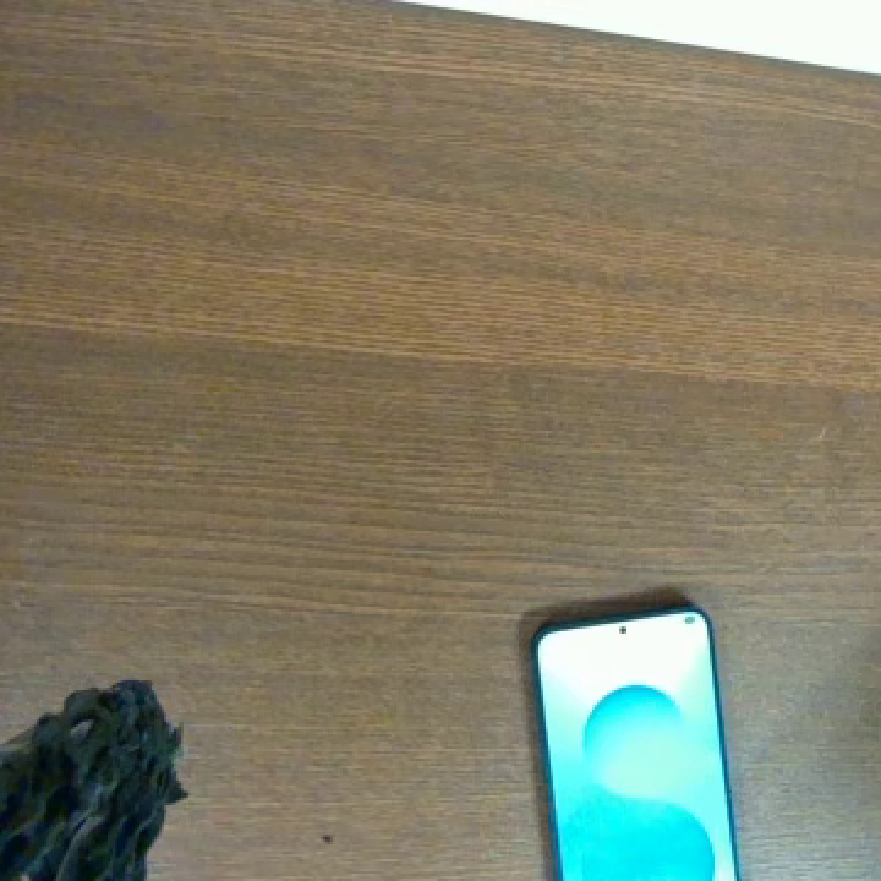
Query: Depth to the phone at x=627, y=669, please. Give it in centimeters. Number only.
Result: 32.7
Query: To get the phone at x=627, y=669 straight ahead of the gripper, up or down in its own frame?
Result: down
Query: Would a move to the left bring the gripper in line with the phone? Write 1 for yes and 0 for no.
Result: 0
